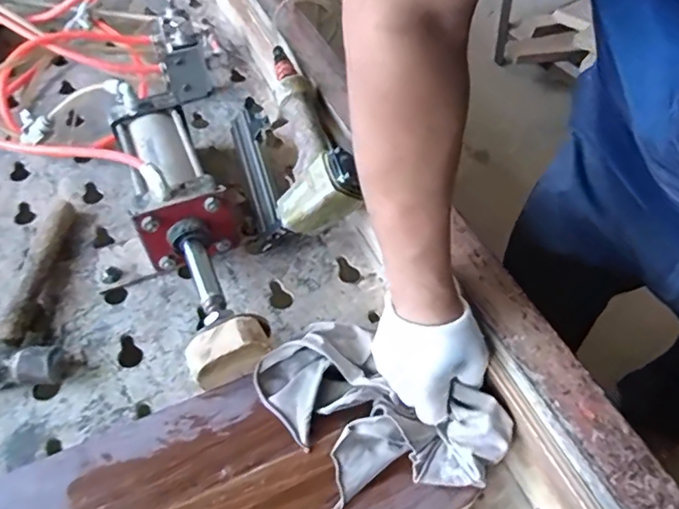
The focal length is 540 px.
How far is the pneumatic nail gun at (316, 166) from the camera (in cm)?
68.2
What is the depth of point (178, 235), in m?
0.558
